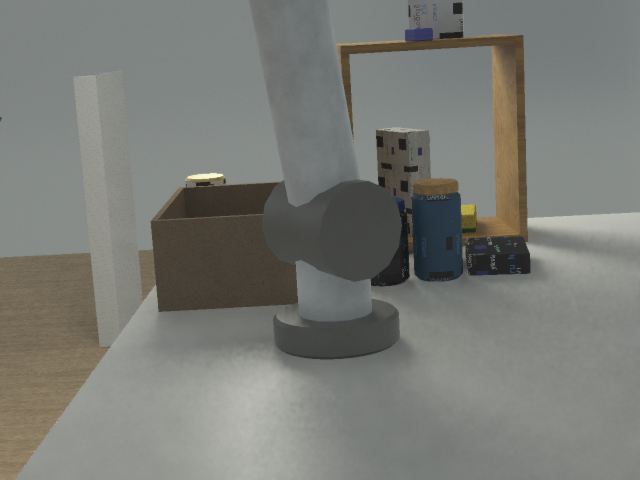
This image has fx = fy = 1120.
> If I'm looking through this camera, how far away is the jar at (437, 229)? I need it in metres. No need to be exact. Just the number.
1.5
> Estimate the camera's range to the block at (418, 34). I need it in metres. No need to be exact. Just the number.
1.7
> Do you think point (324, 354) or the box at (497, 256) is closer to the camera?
point (324, 354)
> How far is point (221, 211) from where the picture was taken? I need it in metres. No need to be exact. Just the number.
1.7
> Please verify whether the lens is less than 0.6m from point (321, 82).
no
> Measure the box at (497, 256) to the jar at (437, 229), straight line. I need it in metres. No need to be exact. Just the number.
0.1
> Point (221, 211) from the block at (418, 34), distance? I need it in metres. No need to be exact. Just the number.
0.4
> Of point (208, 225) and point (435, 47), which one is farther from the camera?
point (435, 47)
